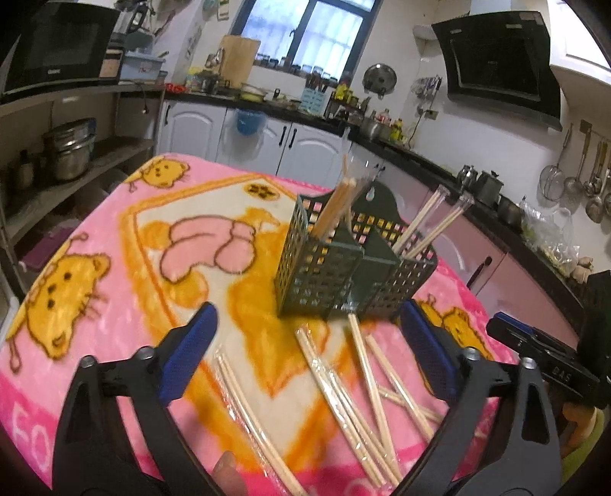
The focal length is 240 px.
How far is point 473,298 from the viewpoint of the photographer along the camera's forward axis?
42.7 cm

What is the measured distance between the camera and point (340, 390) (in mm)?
198

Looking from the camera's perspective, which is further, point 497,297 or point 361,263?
point 497,297

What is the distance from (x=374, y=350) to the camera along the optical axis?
0.254 metres

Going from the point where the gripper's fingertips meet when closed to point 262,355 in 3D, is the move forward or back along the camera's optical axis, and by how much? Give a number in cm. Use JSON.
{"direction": "forward", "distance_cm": 8.2}

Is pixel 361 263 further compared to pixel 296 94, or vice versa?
pixel 296 94

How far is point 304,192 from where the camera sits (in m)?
0.639

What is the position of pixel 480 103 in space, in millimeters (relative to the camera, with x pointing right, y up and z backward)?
(1058, 839, -927)

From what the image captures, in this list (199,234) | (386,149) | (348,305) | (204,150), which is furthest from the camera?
(204,150)

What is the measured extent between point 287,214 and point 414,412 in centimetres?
41.7

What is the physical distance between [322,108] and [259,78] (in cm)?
59.1

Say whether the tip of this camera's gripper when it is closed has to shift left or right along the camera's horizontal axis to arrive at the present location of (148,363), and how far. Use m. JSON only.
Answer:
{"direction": "left", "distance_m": 0.056}

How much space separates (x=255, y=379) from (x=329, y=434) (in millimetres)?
87

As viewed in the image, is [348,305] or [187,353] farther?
[348,305]

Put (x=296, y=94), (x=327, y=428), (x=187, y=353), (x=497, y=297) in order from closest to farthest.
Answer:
1. (x=187, y=353)
2. (x=327, y=428)
3. (x=497, y=297)
4. (x=296, y=94)

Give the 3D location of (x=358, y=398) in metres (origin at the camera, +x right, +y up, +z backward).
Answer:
(0.054, -0.158, -0.196)

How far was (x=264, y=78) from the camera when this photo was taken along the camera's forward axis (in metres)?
1.548

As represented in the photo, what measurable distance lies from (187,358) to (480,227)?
69.6 cm

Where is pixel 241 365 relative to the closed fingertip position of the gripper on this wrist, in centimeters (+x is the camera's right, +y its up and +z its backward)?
(-6.0, -8.1, -6.5)

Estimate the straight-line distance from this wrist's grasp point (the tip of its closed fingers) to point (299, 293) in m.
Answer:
0.120

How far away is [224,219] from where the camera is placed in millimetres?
396

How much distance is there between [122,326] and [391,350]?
0.313m

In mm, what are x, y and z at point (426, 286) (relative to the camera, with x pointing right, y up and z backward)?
(242, -88, -421)

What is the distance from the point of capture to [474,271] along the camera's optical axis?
1.720ft

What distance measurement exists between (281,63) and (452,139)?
57.78 inches

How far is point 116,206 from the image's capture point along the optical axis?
1.029 feet

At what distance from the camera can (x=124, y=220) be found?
0.972 feet
